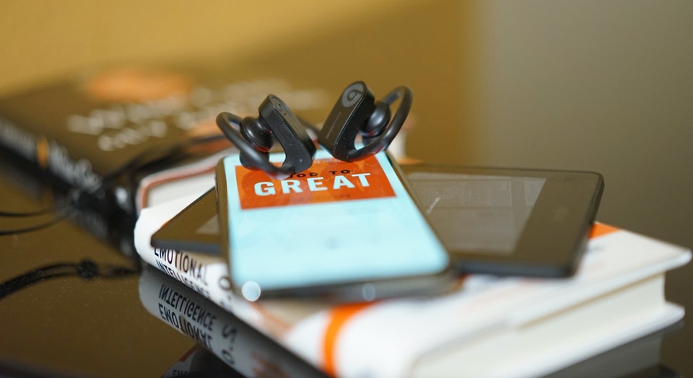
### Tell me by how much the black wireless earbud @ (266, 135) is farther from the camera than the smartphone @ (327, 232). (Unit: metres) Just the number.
0.075

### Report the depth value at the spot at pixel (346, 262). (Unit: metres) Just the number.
0.397

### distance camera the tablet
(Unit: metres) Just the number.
0.437

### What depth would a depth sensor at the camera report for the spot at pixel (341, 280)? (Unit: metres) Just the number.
0.389

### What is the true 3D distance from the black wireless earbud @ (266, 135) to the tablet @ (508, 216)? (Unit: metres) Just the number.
0.112

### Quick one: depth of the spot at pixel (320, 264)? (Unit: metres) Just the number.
0.397

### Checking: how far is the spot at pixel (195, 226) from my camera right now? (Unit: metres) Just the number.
0.454

